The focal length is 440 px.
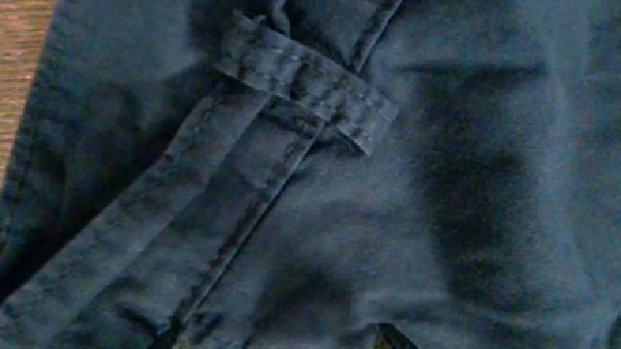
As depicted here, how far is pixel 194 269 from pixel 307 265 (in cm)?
3.0

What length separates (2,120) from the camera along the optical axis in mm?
92

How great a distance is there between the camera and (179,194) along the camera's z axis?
0.10 metres

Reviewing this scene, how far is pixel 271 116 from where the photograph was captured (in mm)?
107

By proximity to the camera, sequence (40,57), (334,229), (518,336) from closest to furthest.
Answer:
(40,57) → (334,229) → (518,336)

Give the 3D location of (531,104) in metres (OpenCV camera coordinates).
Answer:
(0.063, -0.020, 0.131)

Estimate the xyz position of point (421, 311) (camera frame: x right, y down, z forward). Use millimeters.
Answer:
(33, 41, 134)

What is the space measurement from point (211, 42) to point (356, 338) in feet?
0.29

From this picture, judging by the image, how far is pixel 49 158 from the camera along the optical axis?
9.6 cm

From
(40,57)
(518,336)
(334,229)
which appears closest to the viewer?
(40,57)

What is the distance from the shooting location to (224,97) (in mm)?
103

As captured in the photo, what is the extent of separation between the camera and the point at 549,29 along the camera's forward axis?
129 millimetres

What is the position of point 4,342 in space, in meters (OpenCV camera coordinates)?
(-0.070, 0.038, 0.095)

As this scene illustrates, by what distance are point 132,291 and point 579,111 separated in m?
0.14

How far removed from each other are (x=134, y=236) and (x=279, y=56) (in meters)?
0.05

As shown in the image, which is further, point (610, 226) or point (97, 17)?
point (610, 226)

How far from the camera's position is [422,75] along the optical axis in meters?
0.12

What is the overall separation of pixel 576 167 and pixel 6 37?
0.16m

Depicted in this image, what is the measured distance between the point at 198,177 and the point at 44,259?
0.04 metres

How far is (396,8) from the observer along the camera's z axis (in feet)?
0.37

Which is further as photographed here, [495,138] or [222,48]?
[495,138]

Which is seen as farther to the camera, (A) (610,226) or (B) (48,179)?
(A) (610,226)

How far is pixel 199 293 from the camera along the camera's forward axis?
11.0 cm
